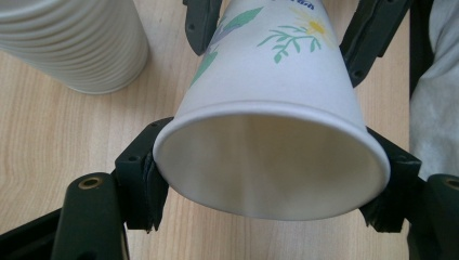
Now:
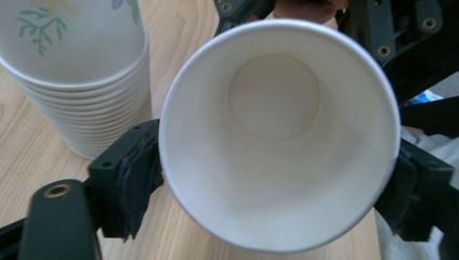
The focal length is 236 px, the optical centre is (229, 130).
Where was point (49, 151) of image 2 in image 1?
[44, 91]
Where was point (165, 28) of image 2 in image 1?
out of view
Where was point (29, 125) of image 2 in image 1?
[11, 63]
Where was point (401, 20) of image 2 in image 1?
moved
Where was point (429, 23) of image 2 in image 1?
moved
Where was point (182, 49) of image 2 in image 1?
out of view
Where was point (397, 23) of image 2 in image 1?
moved
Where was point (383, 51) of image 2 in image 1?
moved
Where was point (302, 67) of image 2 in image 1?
out of view
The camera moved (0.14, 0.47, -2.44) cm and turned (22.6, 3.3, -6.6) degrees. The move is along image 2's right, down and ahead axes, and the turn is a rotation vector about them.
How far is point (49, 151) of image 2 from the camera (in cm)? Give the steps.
Match in image 1: (44, 91)
Lens distortion: small
Corrected for the turn = (44, 91) rotated by (-22.6, -3.3, 6.6) degrees = (23, 162)
Disparity in x = 23 - 49 = -26 px
Pixels from centre = 23 - 229 = -206 px
Depth = (focal length × move right - pixels from centre × move ahead) / disparity = (236 × 0.14 - (-206) × (-2.44)) / (-26) = (33.04 - 502.64) / (-26) = -469.6 / (-26) = 18.1 cm
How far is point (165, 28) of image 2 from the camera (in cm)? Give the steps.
Match in image 1: out of view, so can't triangulate
Depth by eye ≈ 27.8 cm
